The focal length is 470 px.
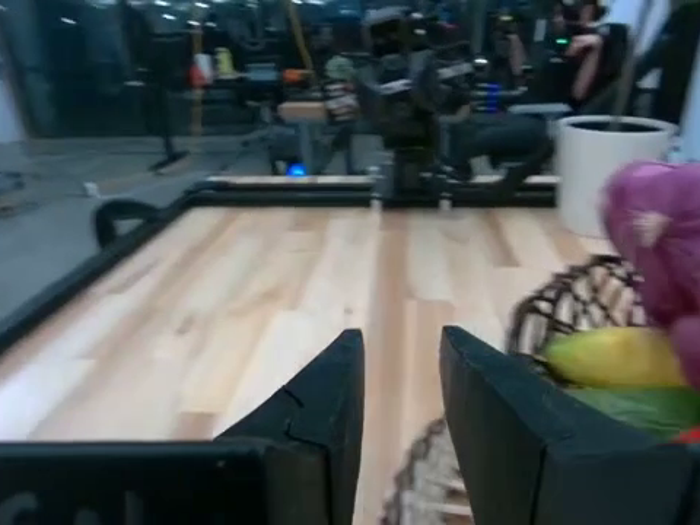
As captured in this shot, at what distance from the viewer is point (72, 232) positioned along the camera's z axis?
10.039 ft

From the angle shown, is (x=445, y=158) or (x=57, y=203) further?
(x=57, y=203)

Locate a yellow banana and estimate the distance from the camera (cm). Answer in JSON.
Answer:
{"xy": [616, 355], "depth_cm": 23.1}

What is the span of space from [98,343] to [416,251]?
0.367 meters

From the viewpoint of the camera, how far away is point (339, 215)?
734 mm

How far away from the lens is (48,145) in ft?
16.055

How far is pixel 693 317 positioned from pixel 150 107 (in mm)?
4866

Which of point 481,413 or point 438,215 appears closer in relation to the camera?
point 481,413

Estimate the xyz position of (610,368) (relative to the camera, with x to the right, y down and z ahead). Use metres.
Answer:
(0.130, 0.053, 0.231)

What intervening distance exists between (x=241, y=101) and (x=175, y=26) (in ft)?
2.566

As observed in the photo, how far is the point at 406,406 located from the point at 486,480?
0.280 metres

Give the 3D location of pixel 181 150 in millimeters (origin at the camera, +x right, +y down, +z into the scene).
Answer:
(-1624, -1076, 4583)

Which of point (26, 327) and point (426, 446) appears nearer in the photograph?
point (426, 446)

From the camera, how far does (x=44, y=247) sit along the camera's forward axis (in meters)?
2.853

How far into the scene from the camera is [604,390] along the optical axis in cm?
23.3

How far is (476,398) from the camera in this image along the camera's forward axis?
8.1cm

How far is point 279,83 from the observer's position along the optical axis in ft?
13.102

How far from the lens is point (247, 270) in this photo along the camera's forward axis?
1.869 feet
